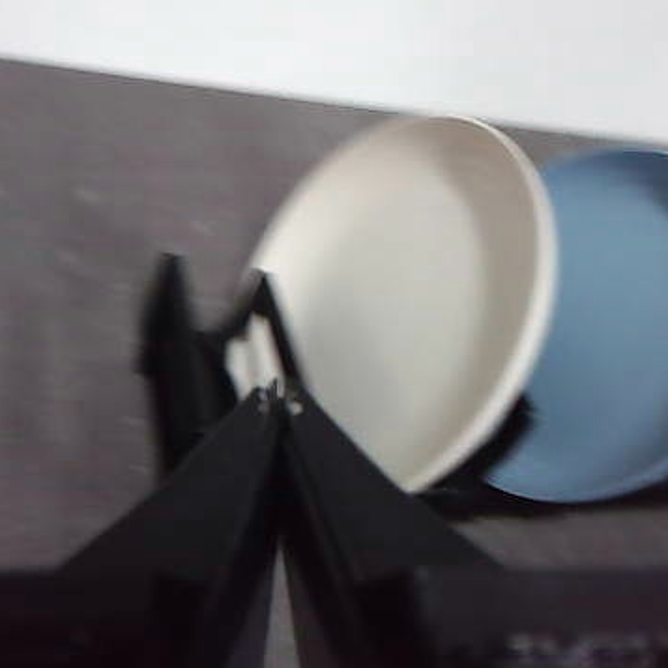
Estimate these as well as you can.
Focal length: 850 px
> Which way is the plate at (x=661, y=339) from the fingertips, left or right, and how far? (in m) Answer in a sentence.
To be in line with the plate at (x=661, y=339), the fingertips should slide 0.198 meters to the right.
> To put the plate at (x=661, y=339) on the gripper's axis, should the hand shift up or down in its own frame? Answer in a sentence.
In the tool frame, the vertical direction toward the plate at (x=661, y=339) is down.
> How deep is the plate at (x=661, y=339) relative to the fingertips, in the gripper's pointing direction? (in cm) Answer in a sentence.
The plate at (x=661, y=339) lies ahead of the gripper tips, along the gripper axis, by 28.0 centimeters.
